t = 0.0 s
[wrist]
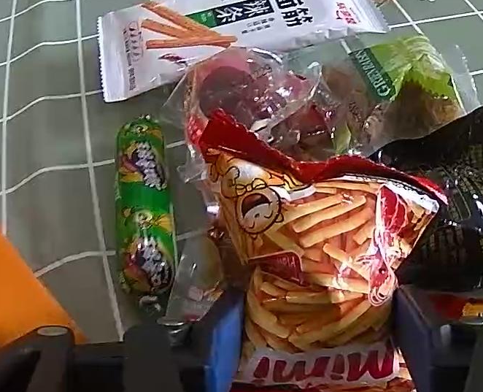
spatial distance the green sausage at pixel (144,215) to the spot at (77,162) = 6.3cm
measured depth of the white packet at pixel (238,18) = 25.5cm
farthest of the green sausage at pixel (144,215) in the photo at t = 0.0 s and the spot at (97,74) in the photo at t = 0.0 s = the spot at (97,74) in the photo at t = 0.0 s
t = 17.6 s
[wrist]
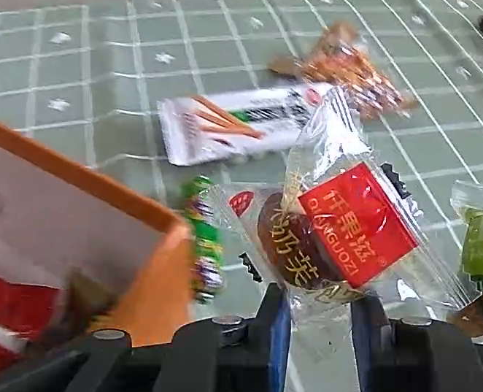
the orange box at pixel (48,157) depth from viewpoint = 22.6cm
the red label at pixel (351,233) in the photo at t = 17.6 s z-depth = 12.9cm
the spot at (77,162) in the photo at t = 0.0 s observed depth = 24.6cm
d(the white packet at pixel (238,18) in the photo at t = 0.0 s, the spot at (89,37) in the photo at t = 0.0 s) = 10.1cm
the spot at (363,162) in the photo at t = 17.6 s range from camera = 13.5cm
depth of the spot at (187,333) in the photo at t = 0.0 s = 10.7cm
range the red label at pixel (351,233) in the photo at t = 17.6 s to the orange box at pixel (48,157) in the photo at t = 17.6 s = 15.0cm
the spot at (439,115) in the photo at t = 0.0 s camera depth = 20.5cm
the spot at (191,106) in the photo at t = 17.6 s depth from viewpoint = 38.3cm
